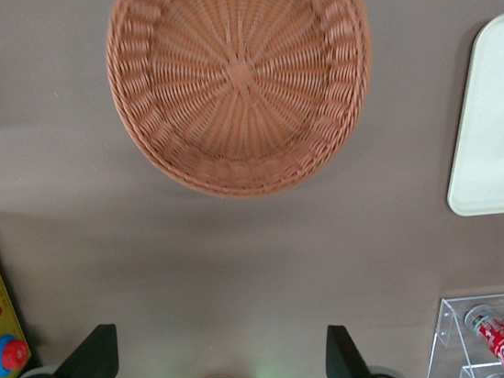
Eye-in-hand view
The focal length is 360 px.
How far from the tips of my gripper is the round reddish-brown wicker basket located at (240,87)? around 35 centimetres
